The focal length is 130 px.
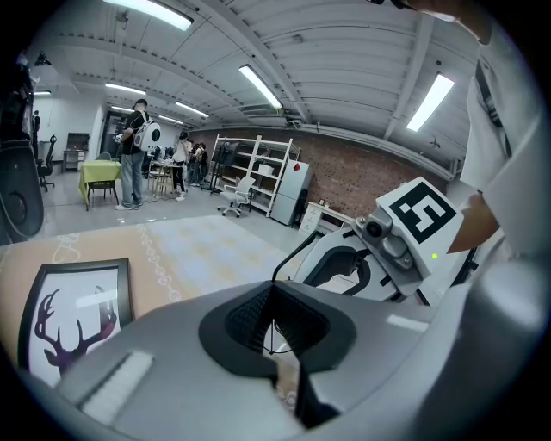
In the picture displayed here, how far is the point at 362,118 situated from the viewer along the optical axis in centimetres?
205.9

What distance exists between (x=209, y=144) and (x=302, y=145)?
14.694 feet

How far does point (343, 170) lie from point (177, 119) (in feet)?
21.243

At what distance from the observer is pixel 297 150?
323.0 cm

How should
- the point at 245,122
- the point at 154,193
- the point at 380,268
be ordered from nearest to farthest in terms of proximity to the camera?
the point at 380,268 → the point at 154,193 → the point at 245,122

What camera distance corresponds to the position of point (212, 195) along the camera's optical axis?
11.928 feet

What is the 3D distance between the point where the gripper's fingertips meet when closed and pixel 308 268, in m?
0.051

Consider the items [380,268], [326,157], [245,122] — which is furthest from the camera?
[245,122]

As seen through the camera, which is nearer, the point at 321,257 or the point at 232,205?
the point at 321,257

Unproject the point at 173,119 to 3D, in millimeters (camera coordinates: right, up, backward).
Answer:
(-4000, 4018, -3817)

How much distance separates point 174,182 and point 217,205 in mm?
1278

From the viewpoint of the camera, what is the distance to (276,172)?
358.8 centimetres

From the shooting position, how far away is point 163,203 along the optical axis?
6.782 ft

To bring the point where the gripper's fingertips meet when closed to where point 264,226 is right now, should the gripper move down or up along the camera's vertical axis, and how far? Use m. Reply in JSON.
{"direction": "down", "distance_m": 0.156}

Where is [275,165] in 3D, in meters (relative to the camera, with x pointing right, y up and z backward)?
(0.136, 1.470, -3.601)

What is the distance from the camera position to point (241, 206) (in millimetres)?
3521

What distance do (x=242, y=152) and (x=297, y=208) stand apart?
278.8 cm

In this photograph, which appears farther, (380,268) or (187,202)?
(187,202)

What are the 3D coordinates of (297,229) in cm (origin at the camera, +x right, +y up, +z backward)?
(67.4, -33.0, -316.2)

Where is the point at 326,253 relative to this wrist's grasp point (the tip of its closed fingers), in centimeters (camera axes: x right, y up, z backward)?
(6.0, 0.8, -3.5)

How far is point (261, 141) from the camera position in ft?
10.379

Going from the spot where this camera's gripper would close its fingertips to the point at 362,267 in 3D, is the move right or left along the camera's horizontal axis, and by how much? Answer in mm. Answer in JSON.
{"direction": "right", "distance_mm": 92}

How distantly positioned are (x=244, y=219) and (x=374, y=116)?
3.507m

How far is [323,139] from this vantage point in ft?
9.681

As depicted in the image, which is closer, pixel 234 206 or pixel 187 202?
pixel 187 202

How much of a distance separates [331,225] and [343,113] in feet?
8.538

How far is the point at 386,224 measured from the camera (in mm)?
104
